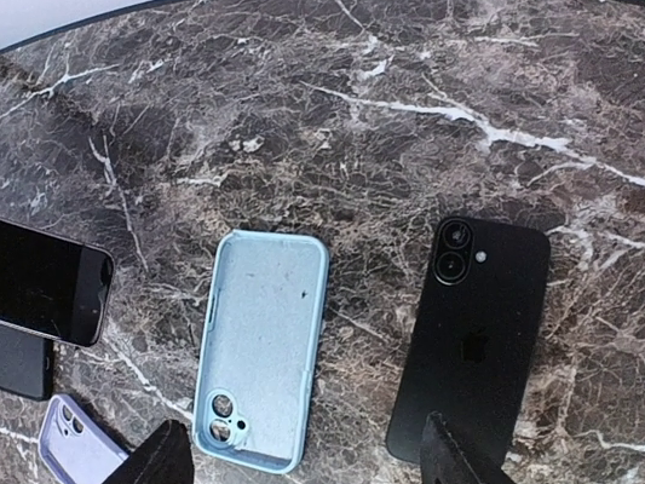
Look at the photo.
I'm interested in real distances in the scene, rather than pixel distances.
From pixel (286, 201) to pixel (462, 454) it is 22.2 cm.
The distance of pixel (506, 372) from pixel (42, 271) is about 29.0 cm.
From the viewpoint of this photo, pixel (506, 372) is 20.9 cm away.
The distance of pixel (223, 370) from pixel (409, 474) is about 13.6 cm.
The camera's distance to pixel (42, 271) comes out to 22.8 cm.
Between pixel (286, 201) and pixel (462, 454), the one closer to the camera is pixel (462, 454).
